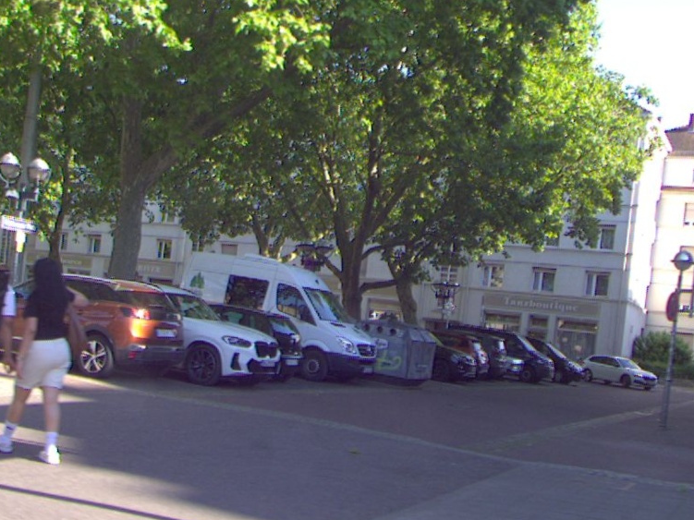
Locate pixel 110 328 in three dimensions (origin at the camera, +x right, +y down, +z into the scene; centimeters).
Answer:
(-388, 108, 1469)

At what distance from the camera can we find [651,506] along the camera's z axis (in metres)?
8.57

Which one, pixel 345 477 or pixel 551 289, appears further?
pixel 551 289

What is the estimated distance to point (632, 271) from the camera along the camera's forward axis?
60.4m

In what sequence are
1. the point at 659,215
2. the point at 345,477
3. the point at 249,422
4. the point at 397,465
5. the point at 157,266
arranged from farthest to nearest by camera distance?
1. the point at 157,266
2. the point at 659,215
3. the point at 249,422
4. the point at 397,465
5. the point at 345,477

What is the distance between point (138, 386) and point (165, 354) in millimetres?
697

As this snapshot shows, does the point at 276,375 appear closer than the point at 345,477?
No

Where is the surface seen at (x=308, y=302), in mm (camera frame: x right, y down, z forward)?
(-930, 976, 21423)

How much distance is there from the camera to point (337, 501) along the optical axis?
7.30 m

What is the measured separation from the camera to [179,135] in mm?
21771

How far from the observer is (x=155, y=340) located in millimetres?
15027

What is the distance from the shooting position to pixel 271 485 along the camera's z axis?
7634mm

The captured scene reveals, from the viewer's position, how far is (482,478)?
9.41m

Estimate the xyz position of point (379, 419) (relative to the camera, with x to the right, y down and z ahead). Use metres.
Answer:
(0.50, 2.45, 14.38)

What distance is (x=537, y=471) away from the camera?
10.5m

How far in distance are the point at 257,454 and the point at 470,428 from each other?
6633 millimetres

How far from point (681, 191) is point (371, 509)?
214 ft

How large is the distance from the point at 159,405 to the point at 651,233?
58.4 metres

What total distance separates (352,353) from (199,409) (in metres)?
8.62

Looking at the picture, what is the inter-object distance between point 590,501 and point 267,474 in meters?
3.02

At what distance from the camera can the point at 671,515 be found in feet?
26.7

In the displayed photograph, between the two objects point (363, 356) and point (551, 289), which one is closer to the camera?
point (363, 356)

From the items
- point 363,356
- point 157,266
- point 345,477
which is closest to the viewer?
point 345,477
